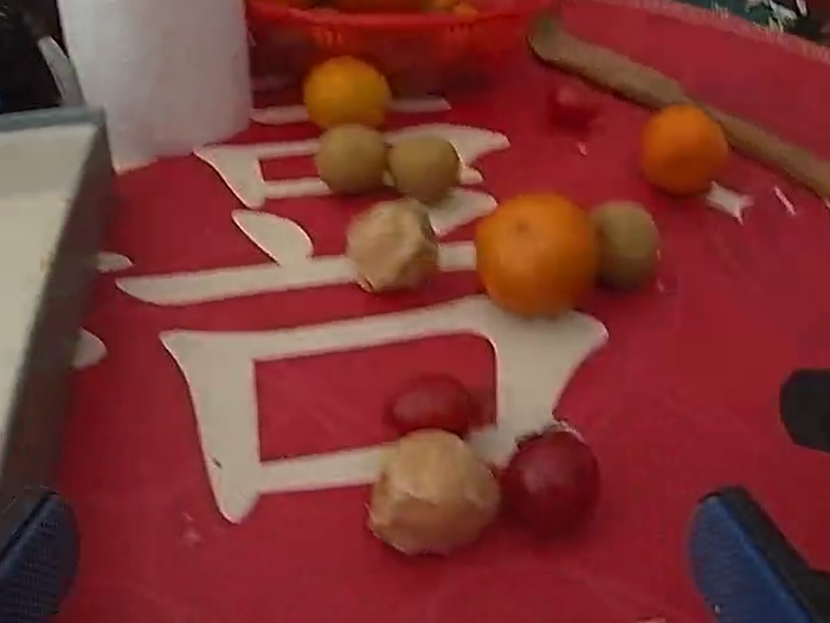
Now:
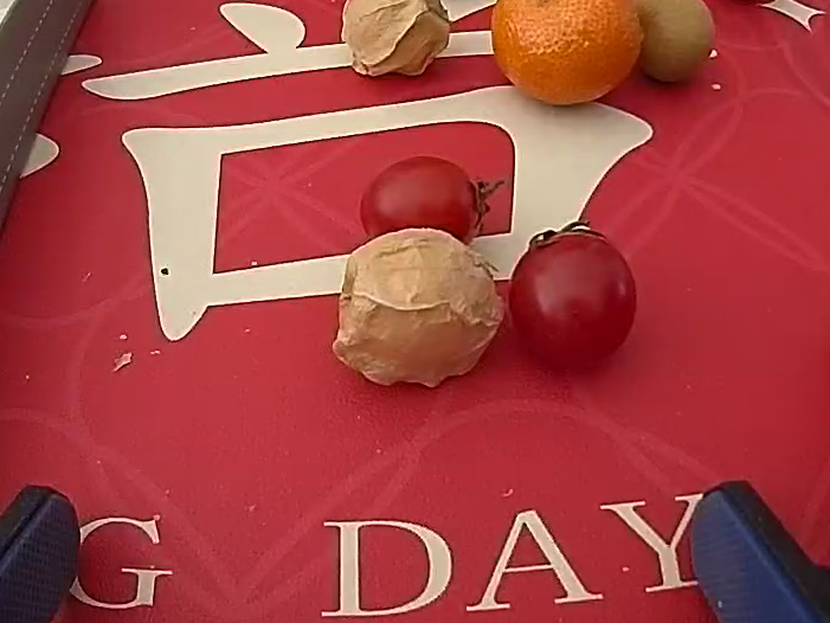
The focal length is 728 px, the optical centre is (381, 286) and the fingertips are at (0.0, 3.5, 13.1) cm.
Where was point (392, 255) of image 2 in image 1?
[417, 457]
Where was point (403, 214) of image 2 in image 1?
[417, 420]
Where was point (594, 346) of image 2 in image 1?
[570, 517]
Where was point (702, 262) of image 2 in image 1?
[652, 441]
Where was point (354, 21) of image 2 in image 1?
[359, 243]
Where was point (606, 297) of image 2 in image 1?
[578, 481]
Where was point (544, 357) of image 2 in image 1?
[531, 527]
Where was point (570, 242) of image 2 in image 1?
[550, 440]
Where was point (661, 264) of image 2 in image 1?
[619, 446]
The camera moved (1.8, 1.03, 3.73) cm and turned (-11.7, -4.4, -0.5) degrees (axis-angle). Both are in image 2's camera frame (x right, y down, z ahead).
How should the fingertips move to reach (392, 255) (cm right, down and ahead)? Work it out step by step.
In image 1: (417, 457)
Lens distortion: small
Without the rotation = (417, 457) rotated by (11.7, 4.4, 0.5) degrees = (471, 306)
Shift in x = 471 - 392 = 79 px
Pixels from centre = 471 - 381 = 90 px
Depth = (focal length * move right - pixels from centre * move ahead) / shift = (728 * 1.8 - 90 * 3.73) / 79 = (1310.4 - 335.7) / 79 = 974.7 / 79 = 12.3 cm
Right of the camera = (x - centre x) * depth / focal length = (392 - 381) * 12.3 / 728 = 0.2 cm
Down from the camera = (y - centre y) * depth / focal length = (255 - 286) * 12.3 / 728 = -0.5 cm
From the fingertips = (right, down, depth) - fingertips = (0.2, -0.5, 12.3) - (0.0, 3.5, 13.1) = (0.2, -4.0, -0.8) cm
Between the fingers? no
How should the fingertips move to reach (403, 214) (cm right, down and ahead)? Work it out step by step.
In image 1: (417, 420)
Lens distortion: small
Without the rotation = (417, 420) rotated by (11.7, 4.4, 0.5) degrees = (472, 271)
Shift in x = 472 - 403 = 69 px
Pixels from centre = 472 - 381 = 91 px
Depth = (focal length * move right - pixels from centre * move ahead) / shift = (728 * 1.8 - 91 * 3.73) / 69 = (1310.4 - 339.43) / 69 = 970.97 / 69 = 14.1 cm
Right of the camera = (x - centre x) * depth / focal length = (403 - 381) * 14.1 / 728 = 0.4 cm
Down from the camera = (y - centre y) * depth / focal length = (214 - 286) * 14.1 / 728 = -1.4 cm
From the fingertips = (right, down, depth) - fingertips = (0.4, -1.4, 14.1) - (0.0, 3.5, 13.1) = (0.4, -4.9, 1.0) cm
Between the fingers? no
